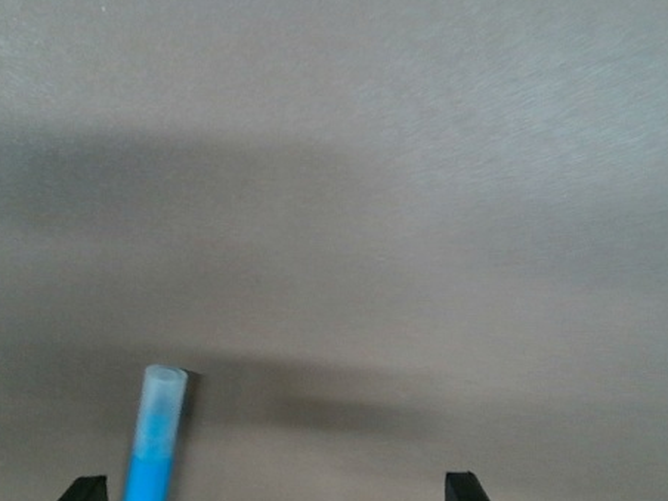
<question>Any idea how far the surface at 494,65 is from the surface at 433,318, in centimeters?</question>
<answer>9.0 centimeters.</answer>
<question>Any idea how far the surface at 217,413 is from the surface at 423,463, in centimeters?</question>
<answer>8.3 centimeters.</answer>
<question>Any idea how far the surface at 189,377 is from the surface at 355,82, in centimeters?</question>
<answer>12.5 centimeters.</answer>
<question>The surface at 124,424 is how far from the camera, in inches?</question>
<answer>8.7 inches.</answer>
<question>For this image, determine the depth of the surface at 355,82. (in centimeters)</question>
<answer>19.6 centimeters.</answer>
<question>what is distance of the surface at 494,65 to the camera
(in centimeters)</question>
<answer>19.6 centimeters.</answer>
